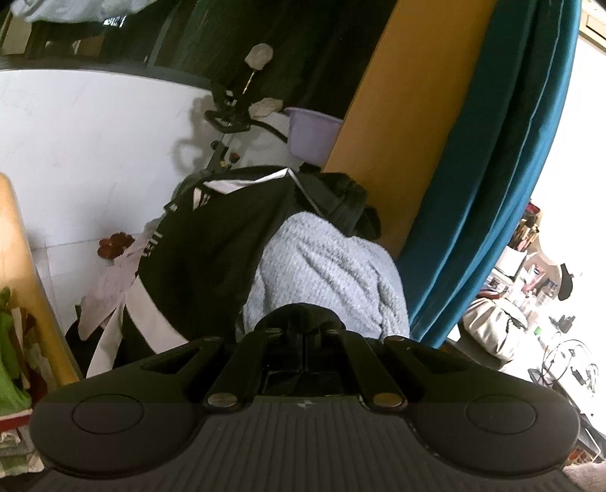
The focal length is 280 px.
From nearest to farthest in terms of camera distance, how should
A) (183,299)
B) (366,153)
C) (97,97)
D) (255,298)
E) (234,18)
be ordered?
(183,299) < (255,298) < (366,153) < (97,97) < (234,18)

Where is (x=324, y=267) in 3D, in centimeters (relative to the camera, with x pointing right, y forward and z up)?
(2.9, 39.2, -2.5)

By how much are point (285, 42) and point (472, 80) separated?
1407 mm

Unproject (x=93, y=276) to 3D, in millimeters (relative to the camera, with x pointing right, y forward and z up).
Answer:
(-1093, 1156, -143)

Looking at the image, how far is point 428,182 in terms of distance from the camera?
0.498 m

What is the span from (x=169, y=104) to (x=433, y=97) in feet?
4.315

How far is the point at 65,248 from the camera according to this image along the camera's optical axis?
113.2cm

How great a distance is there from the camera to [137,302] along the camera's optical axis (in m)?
0.289

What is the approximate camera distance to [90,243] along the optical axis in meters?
1.257

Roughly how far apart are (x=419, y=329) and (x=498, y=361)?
0.263m

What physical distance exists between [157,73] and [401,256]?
1.436 meters

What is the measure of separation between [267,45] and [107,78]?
2.990ft

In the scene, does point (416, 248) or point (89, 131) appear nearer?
point (416, 248)

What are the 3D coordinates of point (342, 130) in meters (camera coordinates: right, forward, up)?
(0.093, 0.628, 0.285)

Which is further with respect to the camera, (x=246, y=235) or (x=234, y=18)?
(x=234, y=18)

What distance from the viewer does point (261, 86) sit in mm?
1458

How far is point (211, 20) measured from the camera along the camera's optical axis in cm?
111.9

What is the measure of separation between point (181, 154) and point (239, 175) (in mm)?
1220

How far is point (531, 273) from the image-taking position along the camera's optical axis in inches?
30.59

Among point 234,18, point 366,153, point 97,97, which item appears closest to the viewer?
point 366,153

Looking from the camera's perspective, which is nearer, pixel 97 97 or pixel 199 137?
pixel 97 97

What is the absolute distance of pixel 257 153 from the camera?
1.432m

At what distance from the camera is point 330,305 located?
14.64 inches
